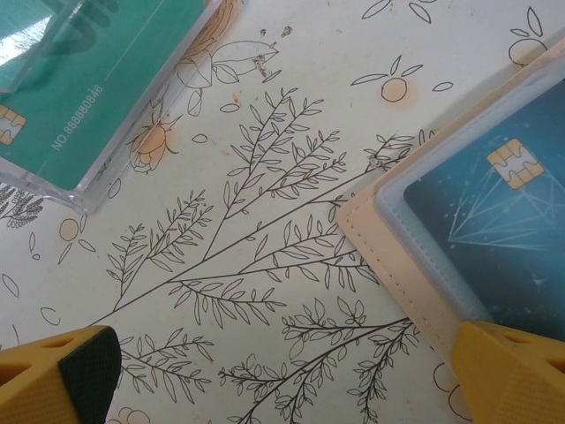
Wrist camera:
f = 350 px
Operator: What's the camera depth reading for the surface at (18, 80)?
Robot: ~109 mm
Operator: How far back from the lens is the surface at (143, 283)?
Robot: ~126 mm
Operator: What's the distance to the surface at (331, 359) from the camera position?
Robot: ~106 mm
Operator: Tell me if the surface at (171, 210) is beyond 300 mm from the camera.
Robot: nope
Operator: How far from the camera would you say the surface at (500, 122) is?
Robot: ~98 mm
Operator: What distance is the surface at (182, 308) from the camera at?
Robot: ~121 mm
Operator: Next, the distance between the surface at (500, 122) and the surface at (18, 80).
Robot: ~147 mm
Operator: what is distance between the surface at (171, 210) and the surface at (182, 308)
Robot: ~35 mm
